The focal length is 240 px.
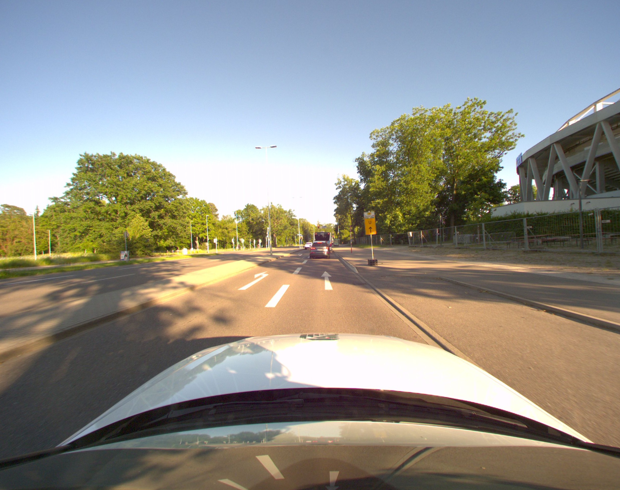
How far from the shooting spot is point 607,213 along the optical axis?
65.0ft

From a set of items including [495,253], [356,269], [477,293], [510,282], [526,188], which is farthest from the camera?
[526,188]

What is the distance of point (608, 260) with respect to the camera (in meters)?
8.19

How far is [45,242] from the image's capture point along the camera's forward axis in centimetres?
8220

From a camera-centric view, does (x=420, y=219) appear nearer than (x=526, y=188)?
Yes

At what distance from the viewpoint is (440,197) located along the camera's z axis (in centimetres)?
5214

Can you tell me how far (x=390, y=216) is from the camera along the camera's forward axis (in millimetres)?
40929

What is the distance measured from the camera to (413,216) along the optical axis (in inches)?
1606

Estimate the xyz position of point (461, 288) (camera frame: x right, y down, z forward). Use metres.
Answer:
(4.27, 1.20, 6.55)

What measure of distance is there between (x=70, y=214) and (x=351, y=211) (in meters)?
54.5

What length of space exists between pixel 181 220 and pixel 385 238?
4244 cm

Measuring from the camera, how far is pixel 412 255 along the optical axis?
17.5m

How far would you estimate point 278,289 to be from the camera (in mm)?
7862

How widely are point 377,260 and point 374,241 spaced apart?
114 feet

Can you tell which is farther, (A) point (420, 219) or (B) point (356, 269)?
(A) point (420, 219)

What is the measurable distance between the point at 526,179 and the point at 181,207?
9453 cm

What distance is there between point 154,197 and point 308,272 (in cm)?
4550

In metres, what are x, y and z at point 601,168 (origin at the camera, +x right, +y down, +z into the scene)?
(65.06, -16.93, 51.08)

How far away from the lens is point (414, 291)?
669 centimetres

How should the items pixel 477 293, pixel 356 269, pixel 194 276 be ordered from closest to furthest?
pixel 477 293
pixel 194 276
pixel 356 269

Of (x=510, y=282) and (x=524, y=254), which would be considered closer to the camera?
(x=510, y=282)

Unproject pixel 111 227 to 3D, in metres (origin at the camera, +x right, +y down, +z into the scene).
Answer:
(-33.34, -2.94, 41.04)

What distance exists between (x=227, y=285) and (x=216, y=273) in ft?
10.1
